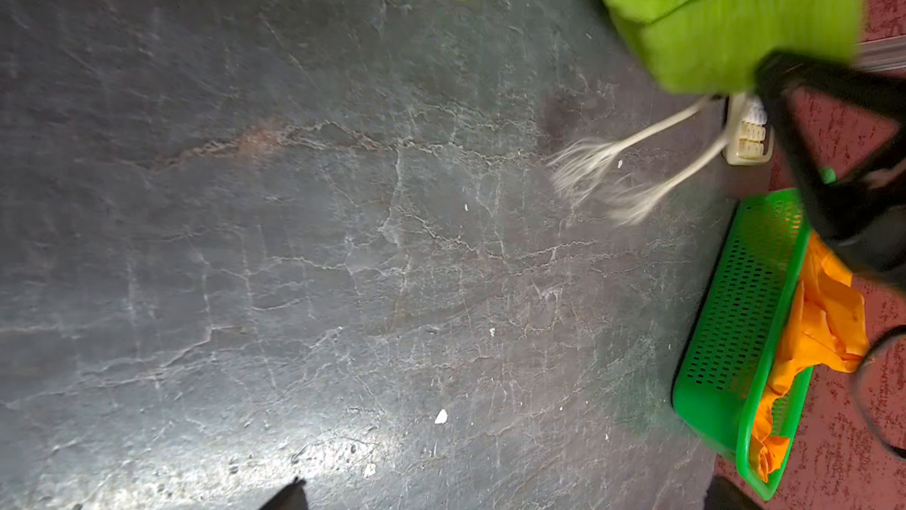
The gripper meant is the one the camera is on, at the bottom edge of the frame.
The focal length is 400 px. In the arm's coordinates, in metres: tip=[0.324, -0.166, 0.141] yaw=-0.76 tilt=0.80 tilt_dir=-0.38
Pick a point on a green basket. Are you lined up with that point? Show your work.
Green basket: at (722, 376)
Spot straight below the gripper: (306, 351)
Offset right in the picture ≈ 0.410 m
Offset up in the picture ≈ -0.124 m
Picture right, in the arm's axes = (cos(yaw), sin(yaw)) = (cos(-0.76), sin(-0.76)) = (0.725, -0.689)
Picture up, in the arm's axes = (-sin(yaw), cos(yaw)) = (0.689, 0.725)
Move = offset right · picture right + offset up · picture up = 0.410 · (0.725, -0.689) + (-0.124) · (0.689, 0.725) = (0.212, -0.372) m
New position = tip + move = (0.324, -0.166) + (0.212, -0.372) = (0.536, -0.538) m
Distance to move = √(0.212² + (-0.372)²) = 0.428 m
Lined up (within 0.02 m)? 0.428 ≥ 0.02, so no
